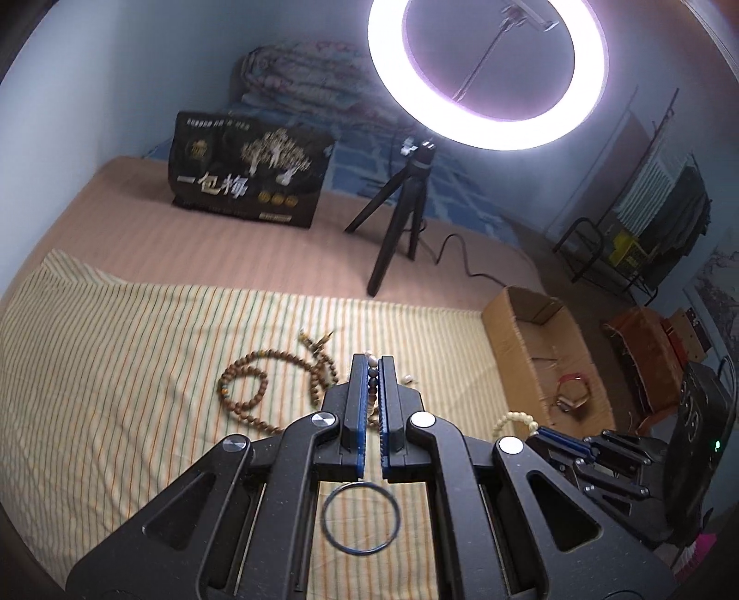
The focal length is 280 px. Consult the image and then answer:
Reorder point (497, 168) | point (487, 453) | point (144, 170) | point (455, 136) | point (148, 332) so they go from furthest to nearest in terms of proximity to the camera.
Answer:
point (497, 168), point (144, 170), point (455, 136), point (148, 332), point (487, 453)

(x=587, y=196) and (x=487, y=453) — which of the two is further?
(x=587, y=196)

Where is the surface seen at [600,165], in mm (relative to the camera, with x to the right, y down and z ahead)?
(1730, -940, 1454)

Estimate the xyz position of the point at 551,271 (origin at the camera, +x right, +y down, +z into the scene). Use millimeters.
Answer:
(1142, -123, 1531)

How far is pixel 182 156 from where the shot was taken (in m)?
0.30

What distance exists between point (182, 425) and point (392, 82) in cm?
38.4

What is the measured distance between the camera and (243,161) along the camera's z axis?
33.4 centimetres

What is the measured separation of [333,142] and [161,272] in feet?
0.90

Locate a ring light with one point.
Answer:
[485,70]

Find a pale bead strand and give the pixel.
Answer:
(372, 375)

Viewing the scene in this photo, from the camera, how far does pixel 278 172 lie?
35.3 centimetres

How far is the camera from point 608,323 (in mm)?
1285

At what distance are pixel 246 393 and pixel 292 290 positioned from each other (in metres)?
0.14

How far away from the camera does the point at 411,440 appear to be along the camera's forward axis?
2.90 inches

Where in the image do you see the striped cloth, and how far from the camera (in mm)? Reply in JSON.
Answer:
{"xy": [137, 369], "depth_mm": 196}

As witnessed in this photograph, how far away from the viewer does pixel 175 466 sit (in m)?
0.16

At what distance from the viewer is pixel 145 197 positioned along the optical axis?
0.34 m

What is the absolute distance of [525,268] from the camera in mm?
615

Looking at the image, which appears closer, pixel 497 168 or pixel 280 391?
pixel 280 391

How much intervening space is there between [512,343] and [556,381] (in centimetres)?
15.2
